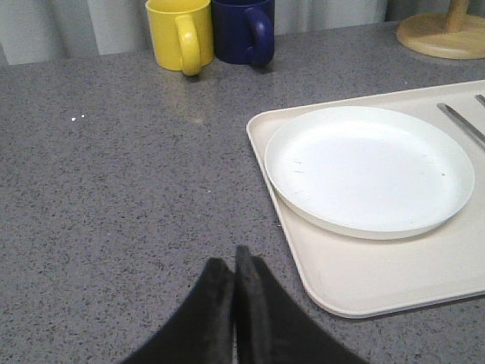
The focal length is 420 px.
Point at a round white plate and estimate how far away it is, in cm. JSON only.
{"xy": [370, 170], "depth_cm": 40.8}
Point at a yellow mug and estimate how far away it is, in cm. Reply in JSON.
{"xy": [180, 34], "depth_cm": 53.5}
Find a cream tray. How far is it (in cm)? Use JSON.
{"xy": [407, 270], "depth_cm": 32.2}
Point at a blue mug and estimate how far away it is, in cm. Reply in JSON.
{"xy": [243, 28], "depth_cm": 56.4}
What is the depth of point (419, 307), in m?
0.300
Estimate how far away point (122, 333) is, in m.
0.295
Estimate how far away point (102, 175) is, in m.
0.429
